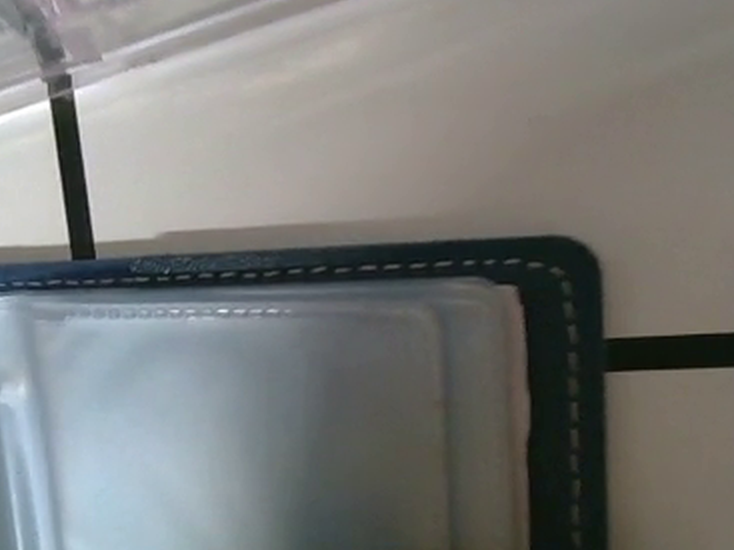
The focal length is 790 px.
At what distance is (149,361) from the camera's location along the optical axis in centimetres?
10.5

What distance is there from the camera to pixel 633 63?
0.295ft

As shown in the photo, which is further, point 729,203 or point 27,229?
point 27,229

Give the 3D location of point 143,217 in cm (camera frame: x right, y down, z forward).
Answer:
(-3.0, -0.8, 10.6)

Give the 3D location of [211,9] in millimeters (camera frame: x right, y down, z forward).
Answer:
(-20, -34, 100)

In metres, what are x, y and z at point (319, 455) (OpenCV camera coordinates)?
(-0.006, 0.023, 0.101)

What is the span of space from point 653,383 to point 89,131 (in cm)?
7.9

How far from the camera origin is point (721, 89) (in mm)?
88

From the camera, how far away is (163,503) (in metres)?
0.105

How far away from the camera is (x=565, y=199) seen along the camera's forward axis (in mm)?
93

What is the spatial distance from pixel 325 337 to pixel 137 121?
3.8 cm

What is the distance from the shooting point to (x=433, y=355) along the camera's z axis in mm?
98

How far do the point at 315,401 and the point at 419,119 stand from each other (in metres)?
0.037

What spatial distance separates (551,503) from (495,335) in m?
0.021

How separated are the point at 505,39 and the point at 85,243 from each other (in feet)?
0.201

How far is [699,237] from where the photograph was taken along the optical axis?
3.55 inches

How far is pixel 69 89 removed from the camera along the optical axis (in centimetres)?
10.6

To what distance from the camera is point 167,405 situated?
0.104 meters
